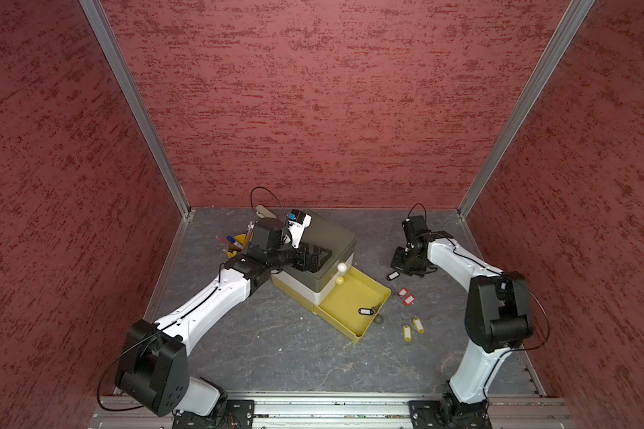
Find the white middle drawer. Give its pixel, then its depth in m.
(295, 282), 0.847 m
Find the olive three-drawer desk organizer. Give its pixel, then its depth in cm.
(309, 288), 82.8 cm
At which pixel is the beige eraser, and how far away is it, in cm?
(261, 211), 118.4 cm
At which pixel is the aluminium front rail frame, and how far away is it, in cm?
(285, 425), 74.4 cm
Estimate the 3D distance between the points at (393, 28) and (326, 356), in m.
0.92
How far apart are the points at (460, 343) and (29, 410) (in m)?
1.06
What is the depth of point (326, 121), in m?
0.96
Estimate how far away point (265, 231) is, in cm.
61.9
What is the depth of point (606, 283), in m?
0.67
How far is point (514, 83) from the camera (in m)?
0.87
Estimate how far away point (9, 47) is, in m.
0.54
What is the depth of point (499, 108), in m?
0.93
